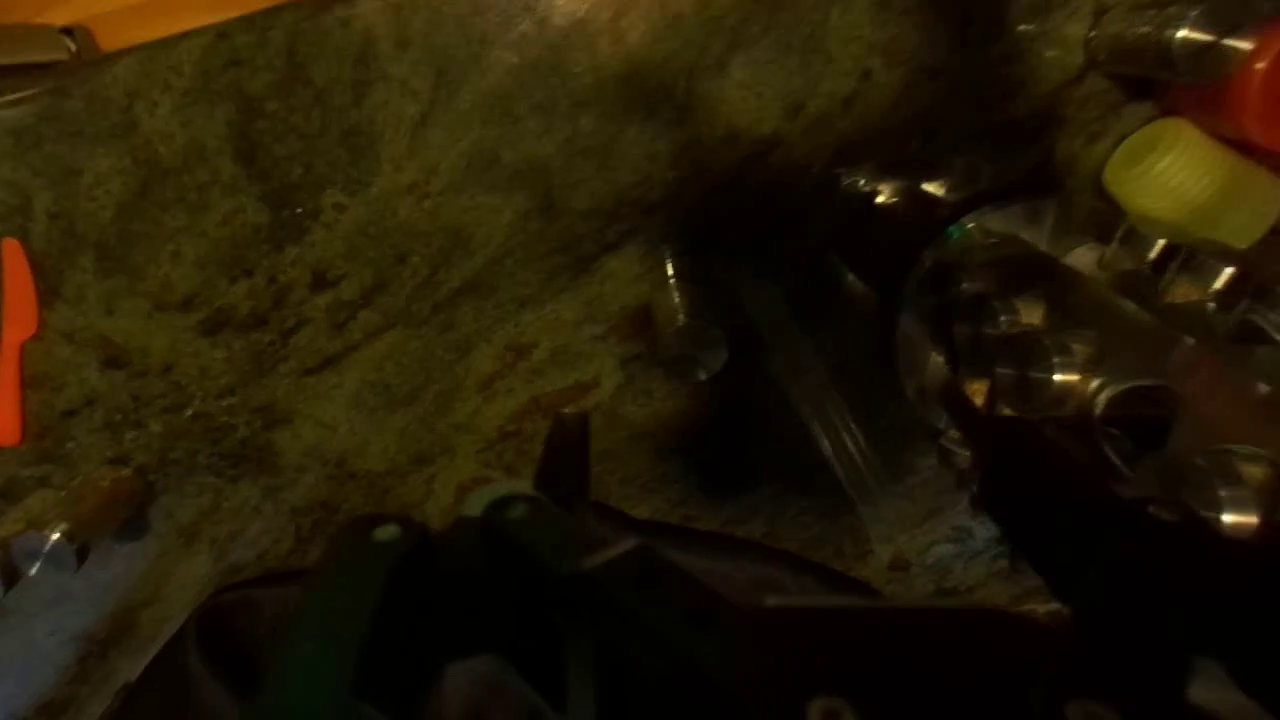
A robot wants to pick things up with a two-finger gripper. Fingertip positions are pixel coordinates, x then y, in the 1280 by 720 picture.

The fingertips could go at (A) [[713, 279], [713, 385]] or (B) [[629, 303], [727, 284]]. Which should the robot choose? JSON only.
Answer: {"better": "A", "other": "slips"}

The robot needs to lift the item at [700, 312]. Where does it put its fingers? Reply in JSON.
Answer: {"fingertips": [[641, 346], [735, 323]]}

